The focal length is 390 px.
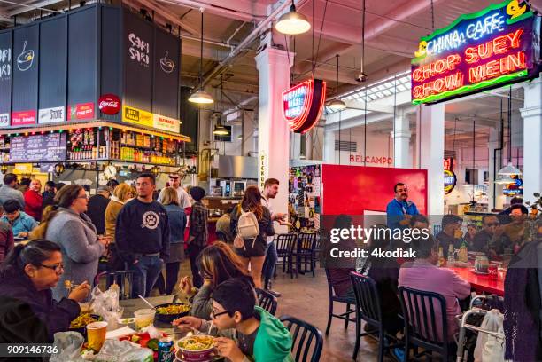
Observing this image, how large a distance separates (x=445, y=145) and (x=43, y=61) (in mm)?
21702

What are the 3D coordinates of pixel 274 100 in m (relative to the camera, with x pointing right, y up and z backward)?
(0.08, 1.68, -8.20)

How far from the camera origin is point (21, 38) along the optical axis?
8.57 meters

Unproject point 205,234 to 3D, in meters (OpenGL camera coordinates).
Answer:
(-0.99, -0.81, -5.92)

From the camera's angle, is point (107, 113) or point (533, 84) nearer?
point (107, 113)

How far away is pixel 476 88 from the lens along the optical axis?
4.85 meters

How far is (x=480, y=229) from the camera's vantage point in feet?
21.8

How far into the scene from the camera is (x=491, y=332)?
2.55m

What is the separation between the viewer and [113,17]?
7.71 m

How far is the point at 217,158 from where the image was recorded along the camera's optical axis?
1438cm

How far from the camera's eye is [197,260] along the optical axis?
237cm

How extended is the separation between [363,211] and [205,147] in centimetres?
748

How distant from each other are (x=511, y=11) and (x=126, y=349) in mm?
4965

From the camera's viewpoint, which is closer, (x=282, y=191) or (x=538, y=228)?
(x=538, y=228)

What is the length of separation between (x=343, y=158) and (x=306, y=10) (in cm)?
1244

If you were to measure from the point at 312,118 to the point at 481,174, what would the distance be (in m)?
22.0

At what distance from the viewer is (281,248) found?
7.79 m

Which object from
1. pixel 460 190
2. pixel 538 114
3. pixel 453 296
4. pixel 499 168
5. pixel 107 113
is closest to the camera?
pixel 453 296

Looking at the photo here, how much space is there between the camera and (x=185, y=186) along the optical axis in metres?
12.0

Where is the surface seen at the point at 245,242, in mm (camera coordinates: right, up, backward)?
(-316, -771, -4895)

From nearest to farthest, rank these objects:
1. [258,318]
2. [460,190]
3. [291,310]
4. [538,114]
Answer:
1. [258,318]
2. [291,310]
3. [538,114]
4. [460,190]

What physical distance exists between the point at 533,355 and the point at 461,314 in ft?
2.80

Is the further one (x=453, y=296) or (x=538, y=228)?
(x=538, y=228)
